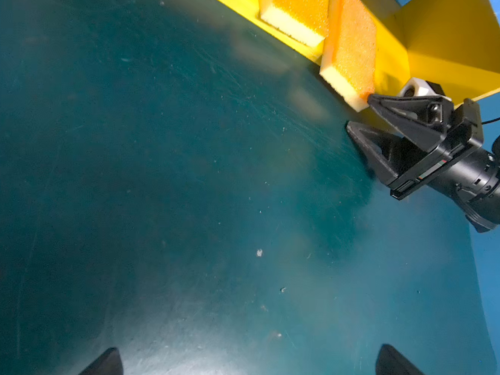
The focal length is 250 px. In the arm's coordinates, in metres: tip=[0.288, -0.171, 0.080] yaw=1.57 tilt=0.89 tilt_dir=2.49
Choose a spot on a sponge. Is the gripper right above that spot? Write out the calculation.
Sponge: at (348, 52)
Going straight down, the gripper lands at: (174, 320)
Error right in the picture ≈ 0.161 m
Error up in the picture ≈ 0.231 m
Picture right, in the arm's axes = (cos(yaw), sin(yaw)) = (cos(1.57), sin(1.57)) = (0.001, 1.000)
Picture up, in the arm's axes = (-sin(yaw), cos(yaw)) = (-1.000, 0.001)
Move = error right · picture right + error up · picture up = 0.161 · (0.001, 1.000) + 0.231 · (-1.000, 0.001) = (-0.231, 0.161) m
New position = tip + move = (0.288, -0.171) + (-0.231, 0.161) = (0.057, -0.010) m
Length of the move = √((-0.231)² + 0.161²) = 0.282 m
Lined up (within 0.02 m)? 0.282 ≥ 0.02, so no
